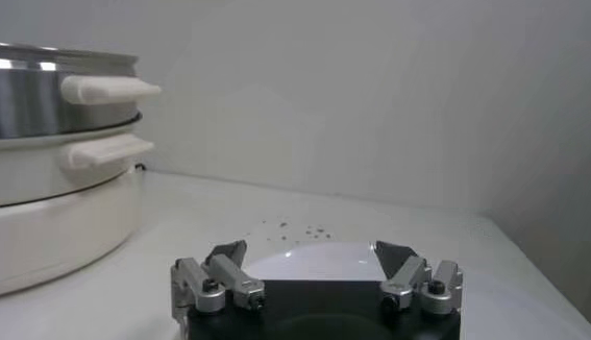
What's the depth of the spot at 139,209 in this frame? A rough figure will do. Don't use digits.
Forty-six centimetres
Would you say the spot at 57,270 lies more than 70 centimetres from where the camera is?
Nope
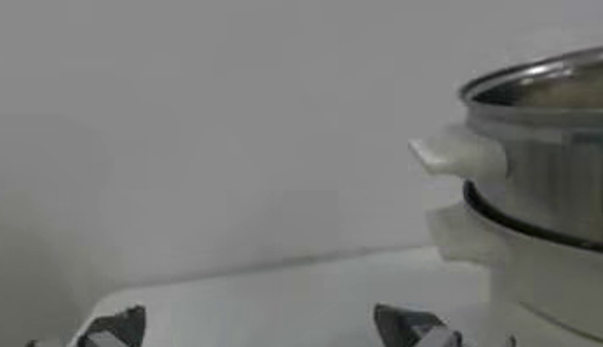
What's the depth of the spot at 321,176 in this frame? A rough figure will do. Don't use digits.
Seventy-one centimetres
Would you say the spot at 412,258 lies more than 50 centimetres from where the camera is?
Yep
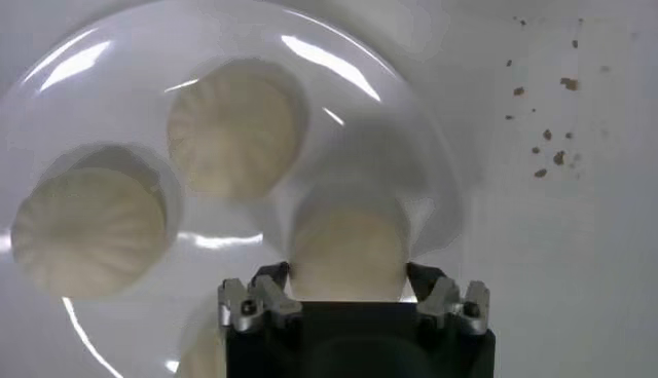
What's the depth of the spot at 343,34 in this frame? A rough figure will do. Don't use digits.
Twenty-one centimetres
Would you say the spot at 336,19 lies more than 10 centimetres from where the camera is?
Yep
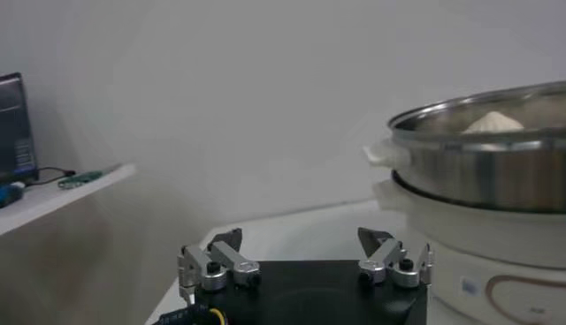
What's the depth of the spot at 31,112 in this frame? A rough figure will do. Don't use digits.
Seventy-four centimetres
Would you say the spot at 332,230 lies more than 30 centimetres from where the camera is?
Yep
